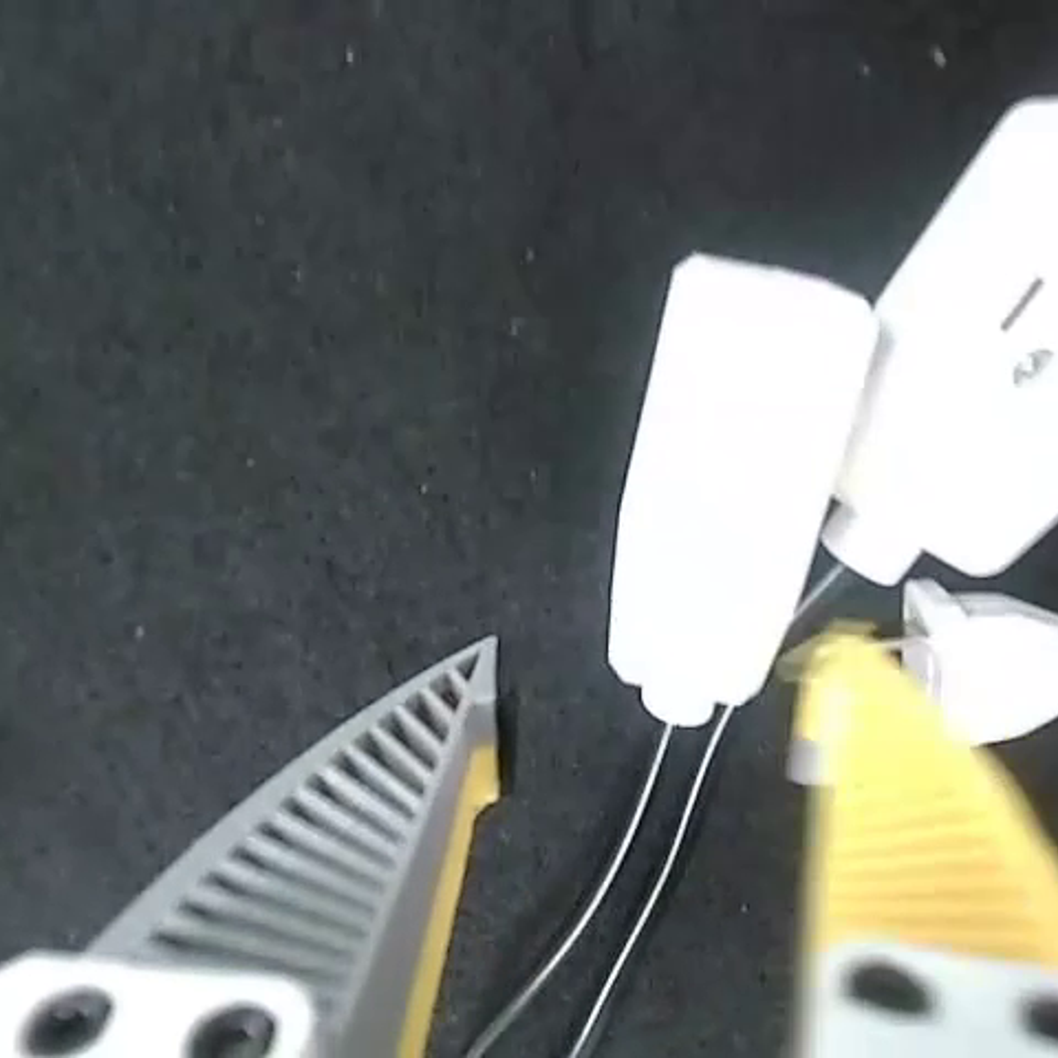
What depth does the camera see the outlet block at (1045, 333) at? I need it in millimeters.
around 111 millimeters

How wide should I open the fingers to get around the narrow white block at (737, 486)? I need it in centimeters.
around 2.3 centimeters

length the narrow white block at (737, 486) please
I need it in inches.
around 2.3 inches

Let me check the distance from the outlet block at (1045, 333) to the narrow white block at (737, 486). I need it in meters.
around 0.038 meters

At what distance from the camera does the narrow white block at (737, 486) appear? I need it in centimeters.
around 11.0 centimeters

